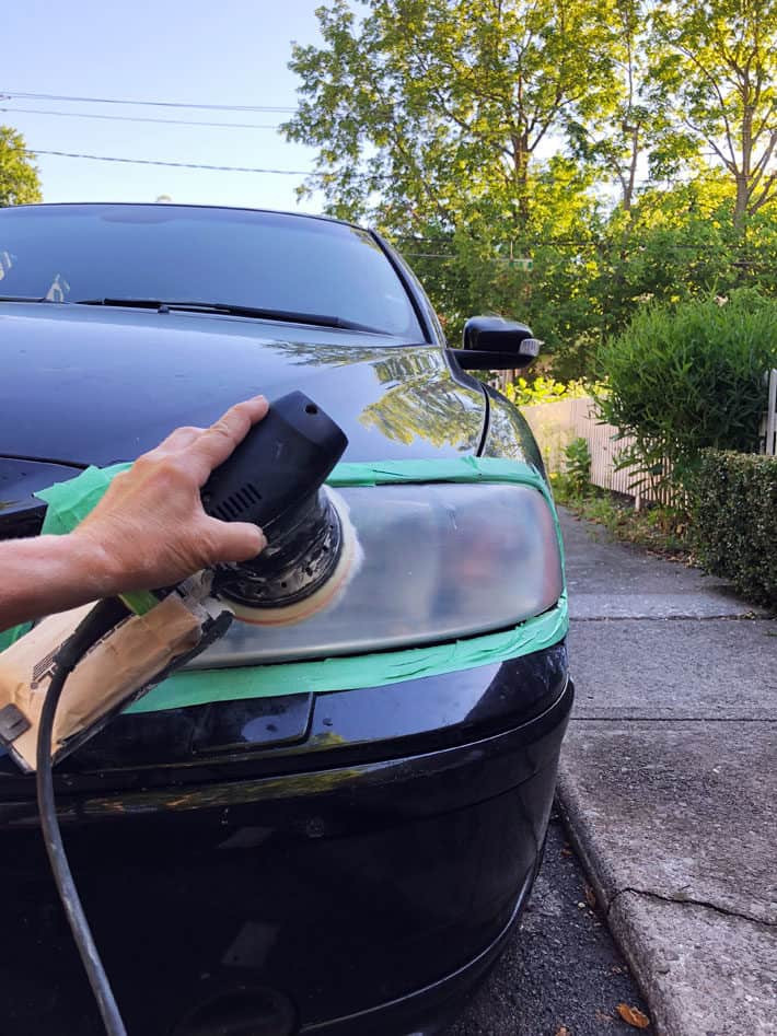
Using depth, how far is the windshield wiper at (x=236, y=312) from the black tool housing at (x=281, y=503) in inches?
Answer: Best guess: 37.5 inches.
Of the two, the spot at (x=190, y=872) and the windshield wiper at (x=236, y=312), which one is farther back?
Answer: It would be the windshield wiper at (x=236, y=312).
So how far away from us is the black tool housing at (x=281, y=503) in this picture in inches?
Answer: About 40.7 inches.
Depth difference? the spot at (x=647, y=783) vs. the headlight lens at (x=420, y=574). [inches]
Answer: Approximately 33.0 inches.
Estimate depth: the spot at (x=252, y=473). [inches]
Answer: Close to 40.4 inches.
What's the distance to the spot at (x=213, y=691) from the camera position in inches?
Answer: Its depth is about 45.2 inches.
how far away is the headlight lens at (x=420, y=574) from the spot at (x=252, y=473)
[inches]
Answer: Around 11.7 inches.
